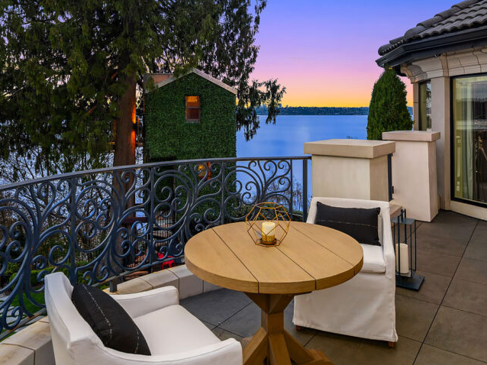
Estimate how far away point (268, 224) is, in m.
2.391
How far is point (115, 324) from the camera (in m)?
1.411
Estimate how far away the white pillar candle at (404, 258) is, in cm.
340.8
